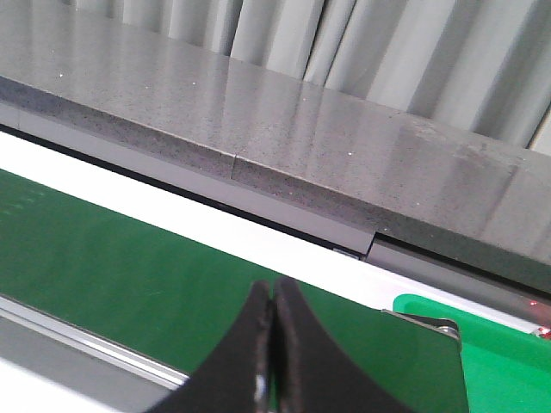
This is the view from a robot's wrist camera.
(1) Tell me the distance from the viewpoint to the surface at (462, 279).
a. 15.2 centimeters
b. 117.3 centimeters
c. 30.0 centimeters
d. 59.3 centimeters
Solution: d.
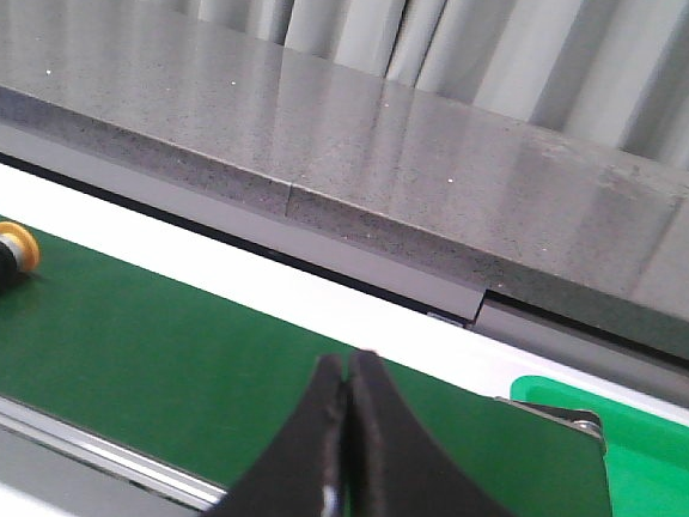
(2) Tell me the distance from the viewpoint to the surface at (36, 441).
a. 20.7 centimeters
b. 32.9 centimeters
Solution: b.
